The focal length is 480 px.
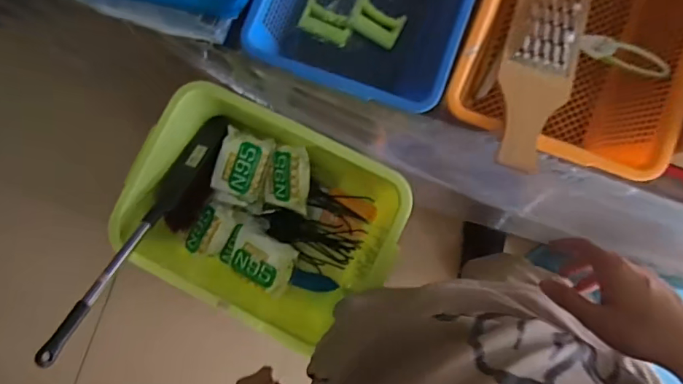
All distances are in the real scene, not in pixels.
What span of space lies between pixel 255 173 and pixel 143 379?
1.10 meters

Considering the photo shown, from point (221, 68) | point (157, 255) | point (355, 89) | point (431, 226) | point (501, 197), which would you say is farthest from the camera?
point (431, 226)

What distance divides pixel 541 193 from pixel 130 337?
4.569 feet

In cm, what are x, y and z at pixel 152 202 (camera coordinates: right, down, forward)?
(-39.3, 2.1, 97.0)

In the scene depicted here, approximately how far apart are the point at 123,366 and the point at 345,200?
1.09 meters

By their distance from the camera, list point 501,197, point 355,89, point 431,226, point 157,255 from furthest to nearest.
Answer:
point 431,226, point 501,197, point 157,255, point 355,89

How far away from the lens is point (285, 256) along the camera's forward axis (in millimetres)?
1059

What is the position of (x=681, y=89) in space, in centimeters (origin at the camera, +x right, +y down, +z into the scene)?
(43.3, -13.1, 66.5)

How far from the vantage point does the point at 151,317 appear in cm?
168.6

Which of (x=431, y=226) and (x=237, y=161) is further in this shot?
(x=431, y=226)

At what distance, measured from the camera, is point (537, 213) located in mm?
1157

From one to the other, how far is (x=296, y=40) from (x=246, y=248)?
1.580 ft

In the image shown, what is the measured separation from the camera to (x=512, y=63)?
653 mm

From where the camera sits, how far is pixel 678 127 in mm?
657

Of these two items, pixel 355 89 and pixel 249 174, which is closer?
pixel 355 89

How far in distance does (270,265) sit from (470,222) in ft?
2.35

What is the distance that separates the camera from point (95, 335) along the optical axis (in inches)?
61.33

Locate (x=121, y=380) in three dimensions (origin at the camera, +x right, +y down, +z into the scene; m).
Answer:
(-0.774, 0.663, 1.633)

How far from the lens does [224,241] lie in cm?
106.0

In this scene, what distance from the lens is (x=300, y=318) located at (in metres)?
1.12

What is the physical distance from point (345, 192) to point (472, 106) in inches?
18.26

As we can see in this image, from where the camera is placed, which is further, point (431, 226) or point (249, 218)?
point (431, 226)

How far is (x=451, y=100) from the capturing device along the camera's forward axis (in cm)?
66.0
